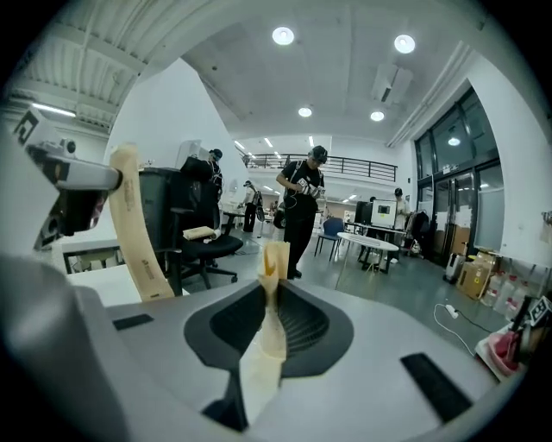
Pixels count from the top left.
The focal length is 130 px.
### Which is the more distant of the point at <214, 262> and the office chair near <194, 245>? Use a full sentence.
Seen from the camera, of the point at <214, 262> and the office chair near <194, 245> the further one is the point at <214, 262>.

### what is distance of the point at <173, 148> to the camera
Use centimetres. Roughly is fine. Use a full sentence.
The point at <173, 148> lies at roughly 196 centimetres from the camera.

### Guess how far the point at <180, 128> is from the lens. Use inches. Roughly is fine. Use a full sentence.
The camera is separated from the point at <180, 128> by 77 inches.

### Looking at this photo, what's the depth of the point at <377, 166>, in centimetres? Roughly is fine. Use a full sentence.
From the viewpoint of this photo, the point at <377, 166> is 462 centimetres away.

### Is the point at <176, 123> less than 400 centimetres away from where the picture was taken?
Yes

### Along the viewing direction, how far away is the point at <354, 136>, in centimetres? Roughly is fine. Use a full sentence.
From where the picture was taken, the point at <354, 136> is about 493 centimetres away.

